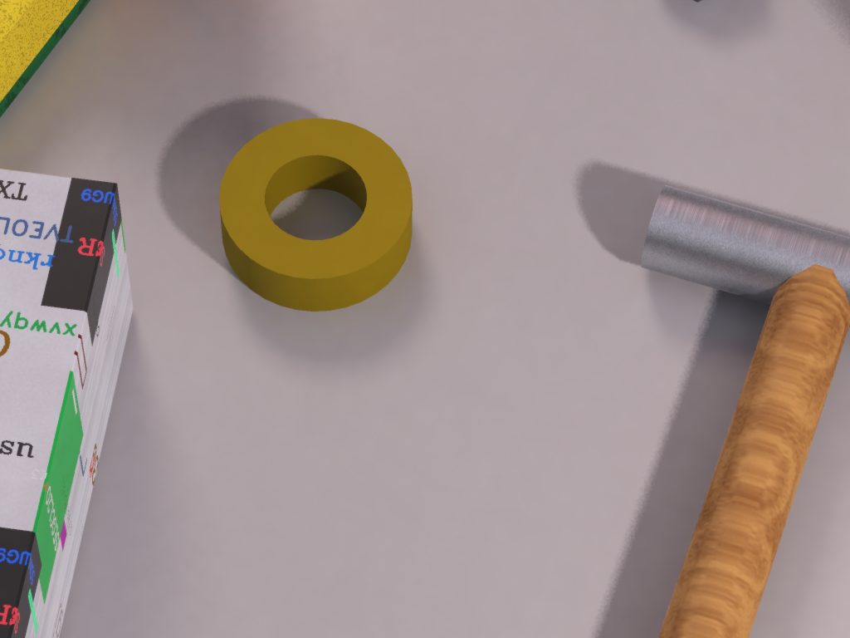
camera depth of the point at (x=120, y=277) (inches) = 40.2
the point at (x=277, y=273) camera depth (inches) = 40.8
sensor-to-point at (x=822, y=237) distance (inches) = 40.9
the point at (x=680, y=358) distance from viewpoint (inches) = 41.1
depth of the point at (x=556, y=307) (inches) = 41.5
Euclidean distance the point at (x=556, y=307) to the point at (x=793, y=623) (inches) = 5.1
